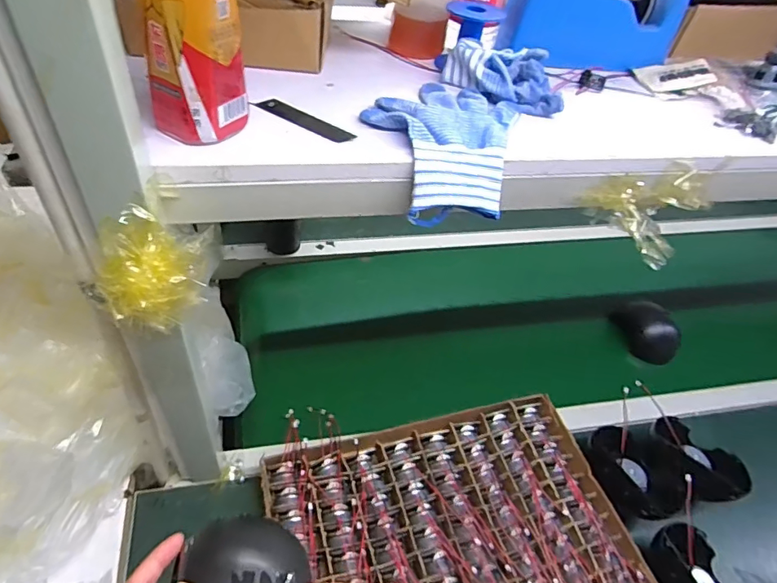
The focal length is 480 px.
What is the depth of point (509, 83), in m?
0.461
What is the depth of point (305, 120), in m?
0.420
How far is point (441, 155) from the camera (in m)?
0.411
